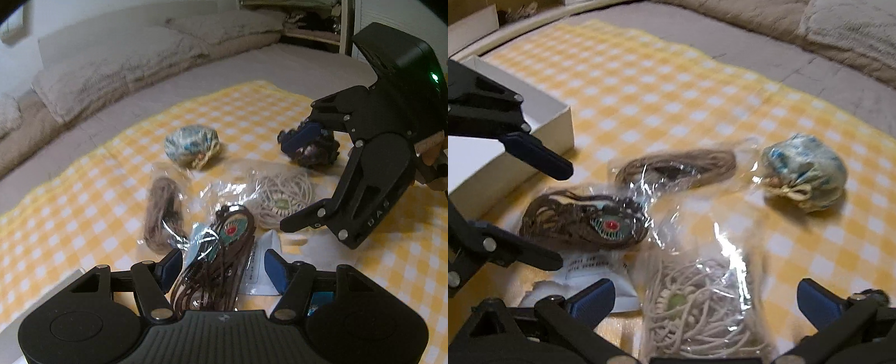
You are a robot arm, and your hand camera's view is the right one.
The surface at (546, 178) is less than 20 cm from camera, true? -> No.
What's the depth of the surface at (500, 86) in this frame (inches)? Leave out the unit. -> 6.8
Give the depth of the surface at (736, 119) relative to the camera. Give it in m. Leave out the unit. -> 0.345
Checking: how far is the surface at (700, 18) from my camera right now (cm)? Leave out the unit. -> 68.1
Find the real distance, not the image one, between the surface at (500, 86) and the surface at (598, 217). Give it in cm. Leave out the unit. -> 12.1
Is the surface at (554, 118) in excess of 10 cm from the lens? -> Yes.
